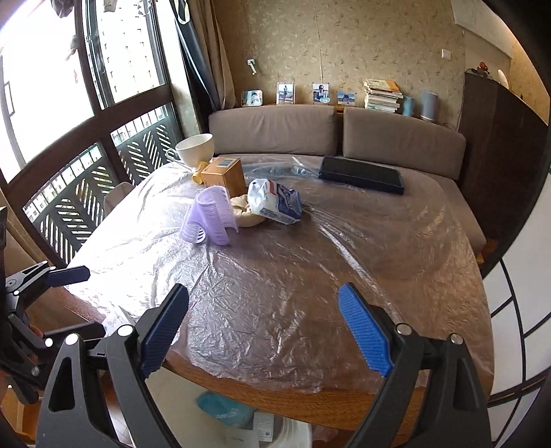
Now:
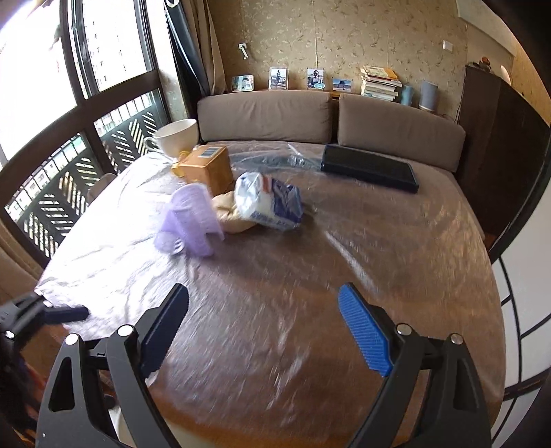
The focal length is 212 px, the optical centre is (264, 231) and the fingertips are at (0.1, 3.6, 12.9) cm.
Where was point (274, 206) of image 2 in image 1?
[278, 205]
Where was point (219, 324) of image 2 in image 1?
[233, 295]
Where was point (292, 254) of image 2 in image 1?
[292, 242]
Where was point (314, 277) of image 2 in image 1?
[310, 259]
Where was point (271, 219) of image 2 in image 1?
[276, 214]
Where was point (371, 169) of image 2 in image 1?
[363, 175]
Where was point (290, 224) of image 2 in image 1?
[291, 219]
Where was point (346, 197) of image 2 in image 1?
[339, 199]
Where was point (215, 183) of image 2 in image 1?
[231, 189]
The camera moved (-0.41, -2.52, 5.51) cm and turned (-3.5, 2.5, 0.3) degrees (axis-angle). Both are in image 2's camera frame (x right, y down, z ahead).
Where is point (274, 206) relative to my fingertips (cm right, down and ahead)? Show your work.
Match in image 1: (278, 205)
Lens distortion: too large to triangulate
Estimated depth ~ 21.0 cm
Right of the camera = (x - centre x) * depth / focal length = (274 - 264) * 21.0 / 212 = 1.0 cm
Down from the camera = (y - centre y) * depth / focal length = (206 - 231) * 21.0 / 212 = -2.5 cm
Offset = (right, down, depth) - fingertips = (1.0, -2.5, 21.0) - (0.1, 3.6, 12.9) = (0.9, -6.1, 8.1) cm
Would closing now pinch that exact spot? no
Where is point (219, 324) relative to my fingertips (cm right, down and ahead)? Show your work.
Match in image 1: (233, 295)
Lens distortion: too large to triangulate
Estimated depth ~ 16.8 cm
Right of the camera ~ -3.9 cm
Down from the camera ~ 8.0 cm
Offset = (right, down, depth) - fingertips = (-3.9, 8.0, 16.8) - (0.1, 3.6, 12.9) = (-4.0, 4.4, 3.9) cm
Would closing now pinch that exact spot? no
